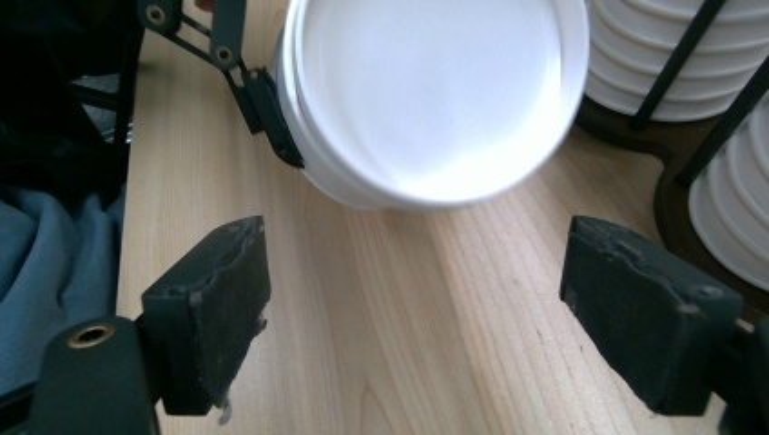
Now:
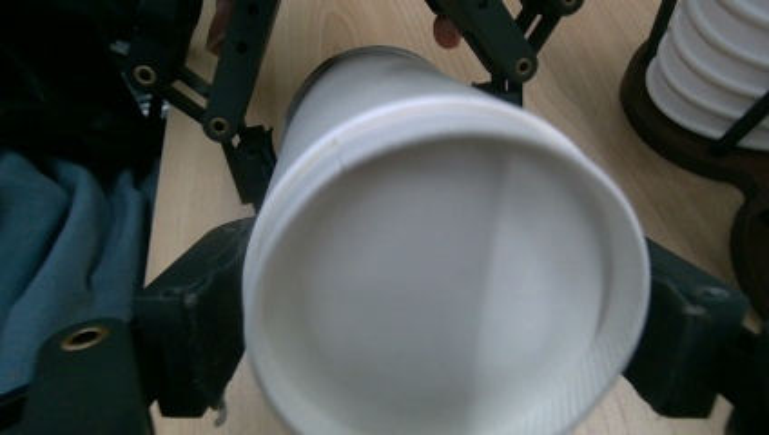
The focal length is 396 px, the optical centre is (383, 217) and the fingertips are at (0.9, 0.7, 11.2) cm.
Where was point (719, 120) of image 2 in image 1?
[633, 98]
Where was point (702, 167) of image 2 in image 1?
[626, 141]
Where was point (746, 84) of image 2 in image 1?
[648, 64]
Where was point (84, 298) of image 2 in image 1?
[56, 314]
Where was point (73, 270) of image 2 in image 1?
[43, 289]
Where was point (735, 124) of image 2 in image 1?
[645, 99]
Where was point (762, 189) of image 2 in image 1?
[676, 155]
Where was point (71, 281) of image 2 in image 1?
[42, 299]
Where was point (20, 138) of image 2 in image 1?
out of view
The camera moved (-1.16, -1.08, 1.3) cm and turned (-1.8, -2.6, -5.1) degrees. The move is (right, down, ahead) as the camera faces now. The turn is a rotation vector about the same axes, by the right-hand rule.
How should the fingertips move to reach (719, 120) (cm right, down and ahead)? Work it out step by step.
Match in image 1: (633, 98)
Lens distortion: small
With the camera's turn undone = (633, 98) rotated by (1.8, 2.6, 5.1) degrees = (672, 105)
Disparity in x = 672 - 719 = -47 px
Pixels from centre = 672 - 383 = 289 px
Depth = (focal length × move right - pixels from centre × move ahead) / disparity = (396 × (-1.16) - 289 × 1.3) / (-47) = (-459.36 - 375.7) / (-47) = -835.06 / (-47) = 17.8 cm
Right of the camera ≈ 15.3 cm
Down from the camera ≈ -4.4 cm
Offset = (right, down, depth) - fingertips = (15.3, -4.4, 17.8) - (0.9, 0.7, 11.2) = (14.4, -5.1, 6.6) cm
Between the fingers? no
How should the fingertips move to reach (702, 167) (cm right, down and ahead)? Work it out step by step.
Match in image 1: (626, 141)
Lens distortion: small
With the camera's turn undone = (626, 141) rotated by (1.8, 2.6, 5.1) degrees = (660, 149)
Disparity in x = 660 - 702 = -42 px
Pixels from centre = 660 - 383 = 277 px
Depth = (focal length × move right - pixels from centre × move ahead) / disparity = (396 × (-1.16) - 277 × 1.3) / (-42) = (-459.36 - 360.1) / (-42) = -819.46 / (-42) = 19.5 cm
Right of the camera ≈ 15.9 cm
Down from the camera ≈ -2.5 cm
Offset = (right, down, depth) - fingertips = (15.9, -2.5, 19.5) - (0.9, 0.7, 11.2) = (15.0, -3.2, 8.3) cm
Between the fingers? no
